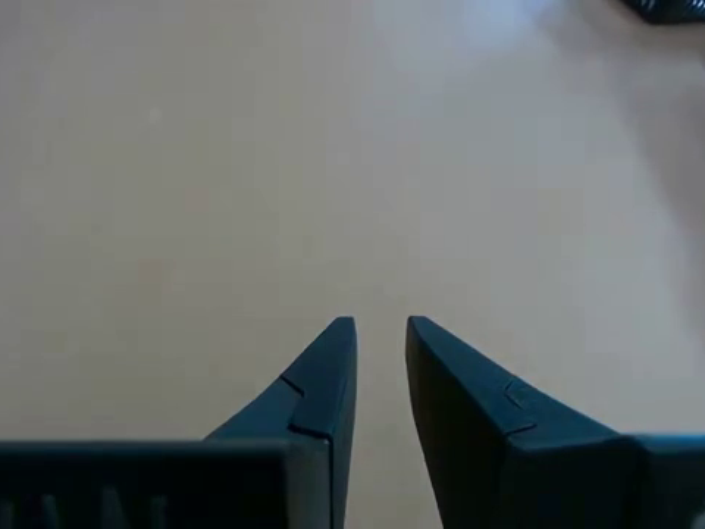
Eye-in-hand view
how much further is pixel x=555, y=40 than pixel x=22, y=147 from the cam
120mm
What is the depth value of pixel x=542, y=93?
270mm
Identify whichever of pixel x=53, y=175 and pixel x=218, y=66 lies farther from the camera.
Pixel x=218, y=66
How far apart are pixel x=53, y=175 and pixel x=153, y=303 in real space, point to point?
73mm
